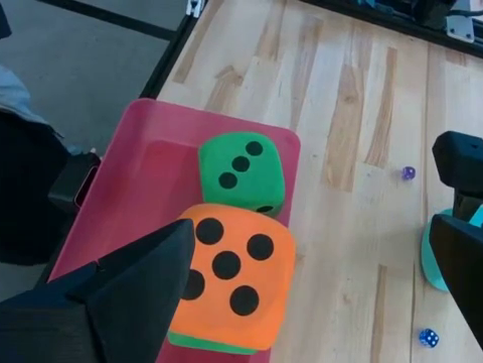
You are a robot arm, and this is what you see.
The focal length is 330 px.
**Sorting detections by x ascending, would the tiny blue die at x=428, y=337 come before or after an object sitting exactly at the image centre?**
After.

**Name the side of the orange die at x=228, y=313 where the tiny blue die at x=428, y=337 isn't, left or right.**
Left.

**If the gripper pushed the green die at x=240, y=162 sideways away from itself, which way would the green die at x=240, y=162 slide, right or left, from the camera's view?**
Left.

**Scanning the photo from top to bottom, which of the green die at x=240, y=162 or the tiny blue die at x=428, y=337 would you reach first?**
The green die.

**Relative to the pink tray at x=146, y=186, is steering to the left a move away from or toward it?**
Toward.

